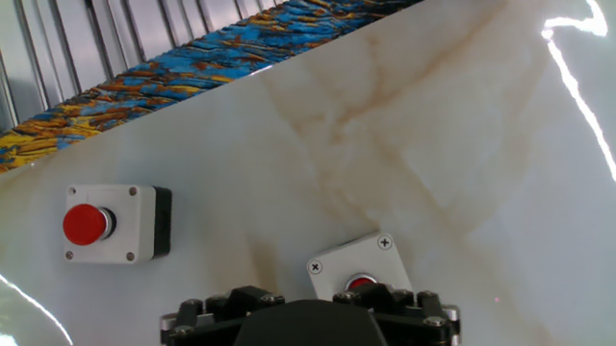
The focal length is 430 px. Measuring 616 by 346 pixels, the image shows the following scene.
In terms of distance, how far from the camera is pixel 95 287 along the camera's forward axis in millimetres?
460

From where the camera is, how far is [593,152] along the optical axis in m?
0.42

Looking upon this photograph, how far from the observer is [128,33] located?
1.584 feet

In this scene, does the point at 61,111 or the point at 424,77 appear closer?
the point at 424,77

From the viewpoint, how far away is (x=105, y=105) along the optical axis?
1.564 feet

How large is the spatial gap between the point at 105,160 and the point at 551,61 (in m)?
0.47

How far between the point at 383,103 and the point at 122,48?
29.2 cm

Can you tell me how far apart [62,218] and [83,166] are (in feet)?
0.20

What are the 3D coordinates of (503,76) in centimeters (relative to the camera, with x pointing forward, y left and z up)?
(43.5, -19.1, 10.3)

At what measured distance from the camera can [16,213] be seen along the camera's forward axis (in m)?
0.48

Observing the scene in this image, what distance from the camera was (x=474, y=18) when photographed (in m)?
0.44

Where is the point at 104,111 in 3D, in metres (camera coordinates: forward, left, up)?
(0.476, 0.226, 0.075)

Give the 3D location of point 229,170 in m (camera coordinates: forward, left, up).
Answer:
(0.456, 0.087, 0.009)

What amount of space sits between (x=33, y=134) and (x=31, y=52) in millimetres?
95

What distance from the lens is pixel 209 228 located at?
45.4cm

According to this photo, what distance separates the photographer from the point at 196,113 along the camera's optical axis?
46.5 centimetres

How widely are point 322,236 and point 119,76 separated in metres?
0.28

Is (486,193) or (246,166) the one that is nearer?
(486,193)

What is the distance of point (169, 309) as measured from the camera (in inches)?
17.73

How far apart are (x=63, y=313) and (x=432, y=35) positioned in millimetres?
484
